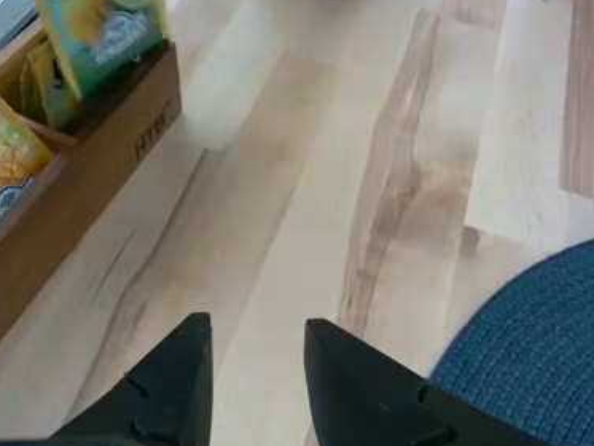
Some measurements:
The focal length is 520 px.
(1) So which is further, the spot at (x=171, y=236) or the spot at (x=13, y=195)?
Solution: spot at (x=171, y=236)
(2) Looking at this photo, is the spot at (x=45, y=86) farther from the camera than the spot at (x=585, y=142)?
Solution: No
(3) So how far is the spot at (x=171, y=236) from the spot at (x=585, y=142) (millimetres)?
Solution: 242
(4) Report the depth value at the spot at (x=8, y=306). I need it in millimetres.
Solution: 212
